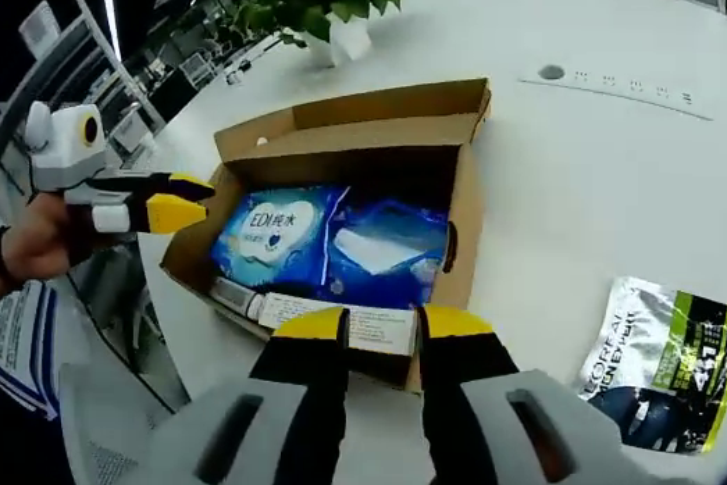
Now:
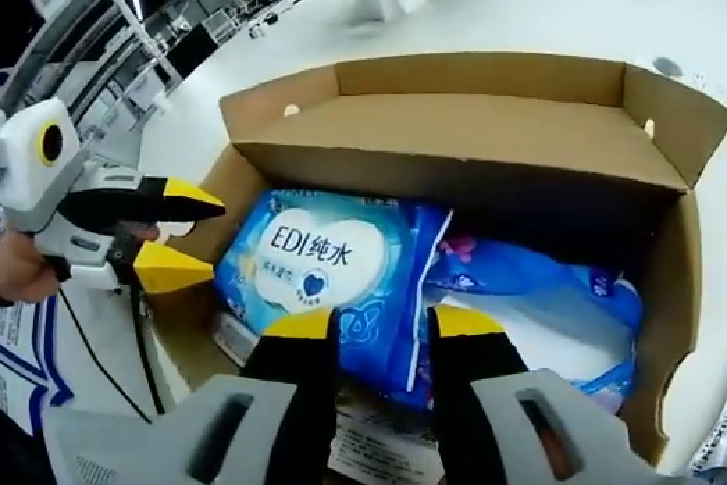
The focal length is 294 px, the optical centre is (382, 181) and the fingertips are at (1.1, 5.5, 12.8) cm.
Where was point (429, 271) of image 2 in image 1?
[333, 217]
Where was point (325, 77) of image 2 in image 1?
[286, 116]
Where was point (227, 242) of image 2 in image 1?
[219, 230]
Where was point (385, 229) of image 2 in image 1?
[316, 203]
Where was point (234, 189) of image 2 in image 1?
[225, 194]
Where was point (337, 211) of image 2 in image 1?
[288, 198]
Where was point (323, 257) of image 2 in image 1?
[280, 224]
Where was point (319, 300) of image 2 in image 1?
[277, 247]
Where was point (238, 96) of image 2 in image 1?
[225, 132]
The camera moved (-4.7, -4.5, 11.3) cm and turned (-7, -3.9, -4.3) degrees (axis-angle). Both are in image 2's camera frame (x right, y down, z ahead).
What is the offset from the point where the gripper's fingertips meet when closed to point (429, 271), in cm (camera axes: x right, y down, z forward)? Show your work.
Match in image 1: (333, 217)
Lens distortion: small
Corrected for the turn = (333, 217) rotated by (7, 3.9, 4.3) degrees = (352, 178)
Shift in y = 178 − 271 = -93 px
Pixels from centre = 178 − 181 = -3 px
Depth = (focal length × move down − pixels from centre × move ahead) ÷ shift = (294 × (-4.5) − (-3) × 11.3) ÷ (-93) = (-1323 − (-33.9)) ÷ (-93) = -1289.1 ÷ (-93) = 13.9 cm
Right of the camera ≈ 2.3 cm
Down from the camera ≈ 4.4 cm
Offset = (right, down, depth) − fingertips = (2.3, 4.4, 13.9) − (1.1, 5.5, 12.8) = (1.2, -1.1, 1.1) cm
Would the fingertips close on that exact spot? maybe
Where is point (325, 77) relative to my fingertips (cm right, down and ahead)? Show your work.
Match in image 1: (286, 116)
Lens distortion: too large to triangulate
Depth ≈ 30.2 cm
Right of the camera ≈ -6.1 cm
Down from the camera ≈ -11.3 cm
Offset = (right, down, depth) − fingertips = (-6.1, -11.3, 30.2) − (1.1, 5.5, 12.8) = (-7.2, -16.8, 17.4) cm
Would the fingertips close on that exact spot? no
